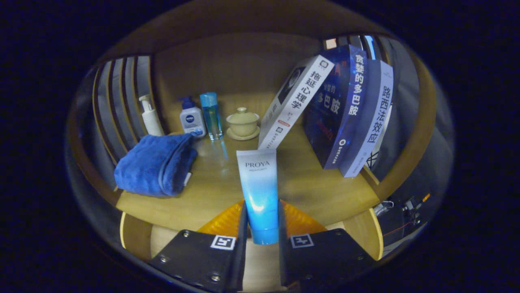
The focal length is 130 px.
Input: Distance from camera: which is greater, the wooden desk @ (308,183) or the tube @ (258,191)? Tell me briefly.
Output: That's the wooden desk.
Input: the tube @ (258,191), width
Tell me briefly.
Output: Somewhere near 1.3 in.
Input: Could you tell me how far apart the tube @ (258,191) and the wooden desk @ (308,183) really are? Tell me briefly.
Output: Just about 4.9 in.
